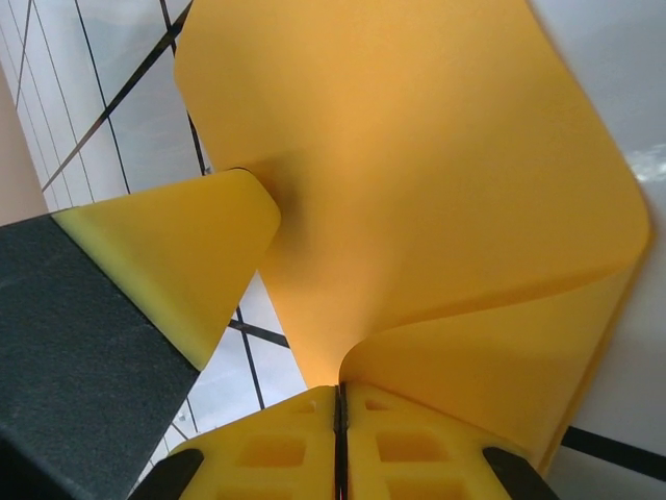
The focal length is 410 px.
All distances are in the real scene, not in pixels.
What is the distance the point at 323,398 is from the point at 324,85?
0.207 ft

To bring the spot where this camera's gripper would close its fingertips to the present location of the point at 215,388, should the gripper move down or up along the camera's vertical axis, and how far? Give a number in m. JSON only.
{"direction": "down", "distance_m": 0.028}

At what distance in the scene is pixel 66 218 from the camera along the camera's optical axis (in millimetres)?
65

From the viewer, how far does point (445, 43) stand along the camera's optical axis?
0.204 feet

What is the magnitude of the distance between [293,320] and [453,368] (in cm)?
5.5

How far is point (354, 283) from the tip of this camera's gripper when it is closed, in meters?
0.028

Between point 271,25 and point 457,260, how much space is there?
6.6cm

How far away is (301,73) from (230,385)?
0.134 metres

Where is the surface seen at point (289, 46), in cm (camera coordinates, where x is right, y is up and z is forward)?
(-0.9, 4.5, 8.8)

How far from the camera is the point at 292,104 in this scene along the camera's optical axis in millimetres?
93

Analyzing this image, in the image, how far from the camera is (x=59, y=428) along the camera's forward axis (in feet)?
0.219

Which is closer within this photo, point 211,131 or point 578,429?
point 578,429

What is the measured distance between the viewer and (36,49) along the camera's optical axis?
0.303 m

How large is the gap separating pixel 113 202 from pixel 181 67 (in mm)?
78

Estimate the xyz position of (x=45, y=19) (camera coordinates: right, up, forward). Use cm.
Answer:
(-18.1, 14.8, 25.7)

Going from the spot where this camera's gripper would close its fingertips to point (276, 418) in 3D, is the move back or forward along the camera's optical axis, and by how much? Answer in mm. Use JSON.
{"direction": "back", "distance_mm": 20}

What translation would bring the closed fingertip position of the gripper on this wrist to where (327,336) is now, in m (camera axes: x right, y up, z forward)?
(-0.003, 0.013, 0.015)

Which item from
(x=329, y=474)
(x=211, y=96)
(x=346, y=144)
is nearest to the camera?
(x=329, y=474)

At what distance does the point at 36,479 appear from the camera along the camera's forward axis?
2.62 inches

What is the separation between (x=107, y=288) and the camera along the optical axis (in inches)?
2.66

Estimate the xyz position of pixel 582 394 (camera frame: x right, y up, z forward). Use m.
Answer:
(0.037, -0.021, 0.060)

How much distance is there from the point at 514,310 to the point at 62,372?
0.239 feet

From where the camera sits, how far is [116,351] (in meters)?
0.069

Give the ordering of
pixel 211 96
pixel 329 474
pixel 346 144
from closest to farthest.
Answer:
pixel 329 474
pixel 346 144
pixel 211 96

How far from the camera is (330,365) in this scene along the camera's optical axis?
0.110m

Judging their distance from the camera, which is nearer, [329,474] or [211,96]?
[329,474]

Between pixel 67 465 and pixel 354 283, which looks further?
pixel 354 283
